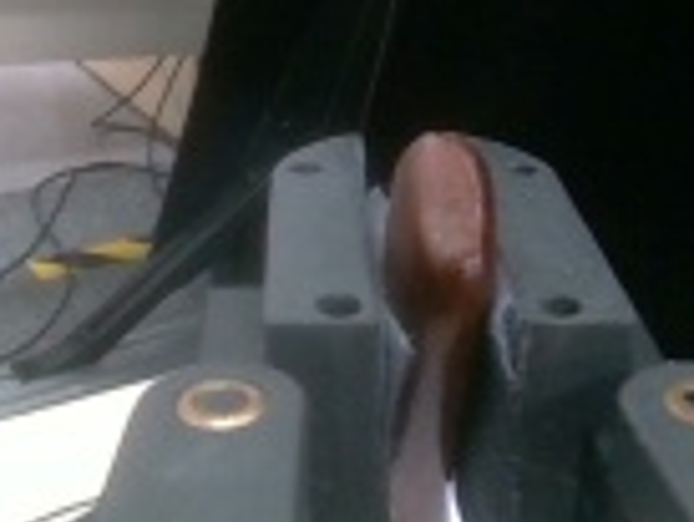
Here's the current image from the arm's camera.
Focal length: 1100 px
(1) From where the camera stands, is the surface at x=27, y=103 or the spoon handle located at x=438, y=250 closer?
Solution: the spoon handle located at x=438, y=250
(2) What is the distance between the camera and the surface at x=493, y=195? Measure in meters.
Solution: 0.09 meters
(3) Quick one: depth of the surface at x=210, y=458? Measure in meters.
Solution: 0.07 meters
(4) Is the surface at x=12, y=326 nearer than 2 meters to the camera or not? (yes/no)
Solution: yes
(5) Distance of the surface at x=129, y=235 from the lens? Measure in meters.
Solution: 1.85 meters
(6) Measure how far the surface at x=129, y=235 and the surface at x=210, y=458 are from each other. Measure in meters.
Solution: 1.82 meters
